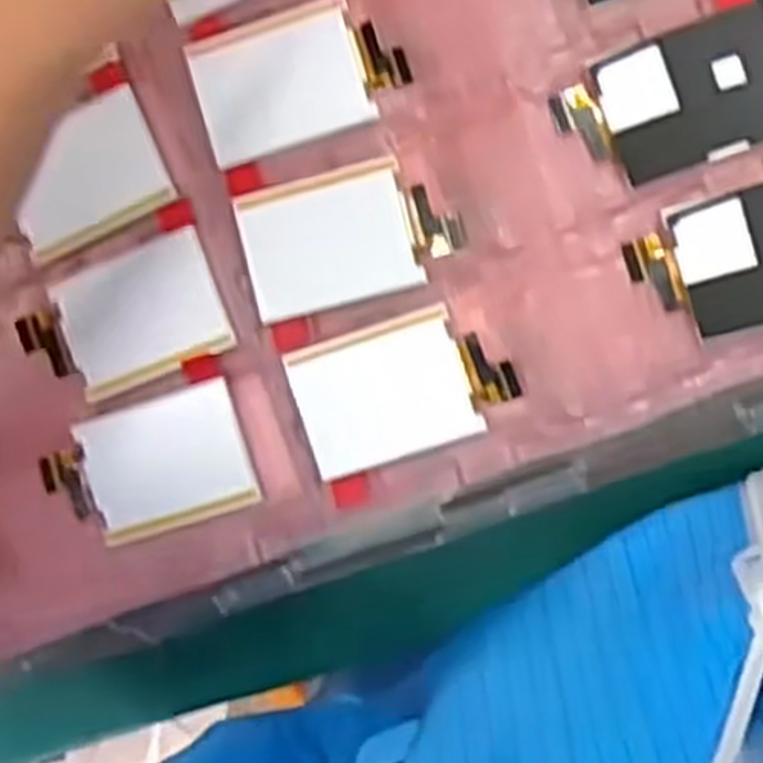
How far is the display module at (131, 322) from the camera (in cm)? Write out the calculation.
Edges: (66, 344), (213, 282)
Actual size ≈ 4.4 cm
Apparent size = sqrt((213 - 66)^2 + (344 - 282)^2) = 160 px
Focal length ≈ 1180 px
Distance from the camera = focal length * actual size / apparent size = 1180 * 4.4 / 160 = 32.5 cm
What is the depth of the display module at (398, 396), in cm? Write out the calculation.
Edges: (302, 423), (468, 370)
Actual size ≈ 4.6 cm
Apparent size = sqrt((468 - 302)^2 + (423 - 370)^2) = 174 px
Distance from the camera = focal length * actual size / apparent size = 1180 * 4.6 / 174 = 31.2 cm
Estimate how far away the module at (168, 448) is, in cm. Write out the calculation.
Edges: (88, 487), (242, 437)
Actual size ≈ 4.4 cm
Apparent size = sqrt((242 - 88)^2 + (487 - 437)^2) = 162 px
Distance from the camera = focal length * actual size / apparent size = 1180 * 4.4 / 162 = 32.0 cm
